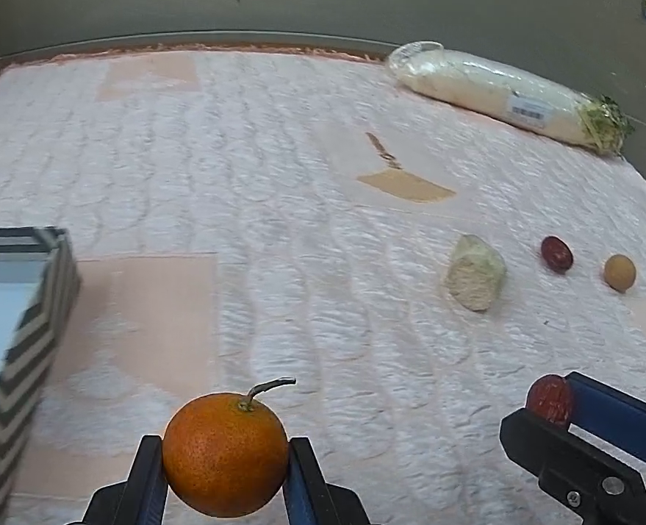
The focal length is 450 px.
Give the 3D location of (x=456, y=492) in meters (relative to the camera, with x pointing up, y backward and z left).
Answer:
(-0.089, -0.162, -0.058)

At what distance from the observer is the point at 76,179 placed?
279 mm

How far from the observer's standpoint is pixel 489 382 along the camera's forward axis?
0.684ft

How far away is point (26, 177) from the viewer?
0.28 m

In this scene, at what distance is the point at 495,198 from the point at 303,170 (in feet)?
0.52

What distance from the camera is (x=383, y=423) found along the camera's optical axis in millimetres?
180

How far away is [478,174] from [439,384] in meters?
0.23

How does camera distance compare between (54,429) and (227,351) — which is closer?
(54,429)

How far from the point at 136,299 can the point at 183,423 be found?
123 millimetres

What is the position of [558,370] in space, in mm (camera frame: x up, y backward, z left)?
(-52, -224, -134)

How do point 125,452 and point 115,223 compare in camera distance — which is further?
point 115,223

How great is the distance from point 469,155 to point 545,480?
1.125ft

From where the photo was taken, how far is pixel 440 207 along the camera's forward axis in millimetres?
321

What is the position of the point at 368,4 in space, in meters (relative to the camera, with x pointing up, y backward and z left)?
(0.440, -0.682, -0.099)

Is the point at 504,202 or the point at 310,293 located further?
the point at 504,202

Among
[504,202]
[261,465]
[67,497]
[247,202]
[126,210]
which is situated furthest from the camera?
[504,202]

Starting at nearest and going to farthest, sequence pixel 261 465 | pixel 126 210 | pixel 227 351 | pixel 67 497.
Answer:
pixel 261 465 → pixel 67 497 → pixel 227 351 → pixel 126 210

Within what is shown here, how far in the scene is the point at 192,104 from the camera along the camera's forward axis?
1.289ft

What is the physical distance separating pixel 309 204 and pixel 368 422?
0.499 feet

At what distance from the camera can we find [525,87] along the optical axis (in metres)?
0.47

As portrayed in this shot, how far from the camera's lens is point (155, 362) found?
0.18 metres

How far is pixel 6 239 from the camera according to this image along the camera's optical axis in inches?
7.15

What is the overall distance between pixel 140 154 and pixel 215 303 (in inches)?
6.45
